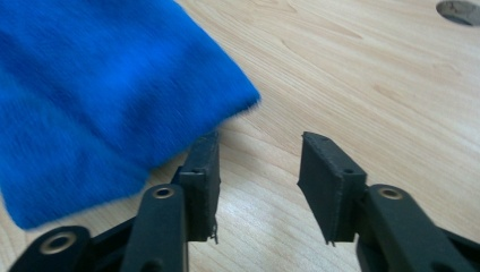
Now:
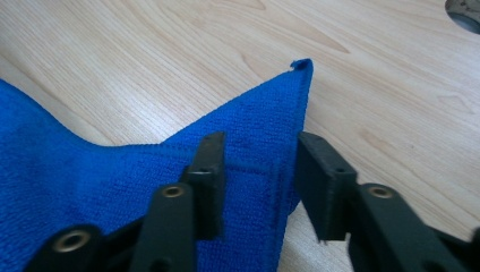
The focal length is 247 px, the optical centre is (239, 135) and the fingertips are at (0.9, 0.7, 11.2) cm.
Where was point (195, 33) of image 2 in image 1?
[246, 27]
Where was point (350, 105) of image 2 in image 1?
[365, 70]
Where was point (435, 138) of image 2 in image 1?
[431, 90]
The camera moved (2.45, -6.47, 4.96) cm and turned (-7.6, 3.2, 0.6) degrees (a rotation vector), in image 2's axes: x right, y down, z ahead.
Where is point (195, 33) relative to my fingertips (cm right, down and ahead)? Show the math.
Match in image 1: (246, 27)
Lens distortion: small
Corrected for the turn = (246, 27) rotated by (7.6, -3.2, -0.6) degrees = (231, -15)
Disparity in y = -15 − 33 = -48 px
Pixels from centre = -15 − 135 = -150 px
Depth = (focal length × move down − pixels from centre × move ahead) / disparity = (247 × (-6.47) − (-150) × 4.96) / (-48) = (-1598.09 − (-744)) / (-48) = -854.09 / (-48) = 17.8 cm
Right of the camera = (x − centre x) × depth / focal length = (195 − 239) × 17.8 / 247 = -3.2 cm
Down from the camera = (y − centre y) × depth / focal length = (33 − 135) × 17.8 / 247 = -7.4 cm
Offset = (right, down, depth) − fingertips = (-3.2, -7.4, 17.8) − (0.9, 0.7, 11.2) = (-4.1, -8.1, 6.6) cm
Between the fingers? no
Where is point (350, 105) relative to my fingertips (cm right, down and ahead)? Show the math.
Match in image 1: (365, 70)
Lens distortion: small
Corrected for the turn = (365, 70) rotated by (7.6, -3.2, -0.6) degrees = (352, 34)
Disparity in y = 34 − 105 = -71 px
Pixels from centre = 34 − 135 = -101 px
Depth = (focal length × move down − pixels from centre × move ahead) / disparity = (247 × (-6.47) − (-101) × 4.96) / (-71) = (-1598.09 − (-500.96)) / (-71) = -1097.13 / (-71) = 15.5 cm
Right of the camera = (x − centre x) × depth / focal length = (350 − 239) × 15.5 / 247 = 7.0 cm
Down from the camera = (y − centre y) × depth / focal length = (105 − 135) × 15.5 / 247 = -1.9 cm
Offset = (right, down, depth) − fingertips = (7.0, -1.9, 15.5) − (0.9, 0.7, 11.2) = (6.1, -2.6, 4.3) cm
Between the fingers? no
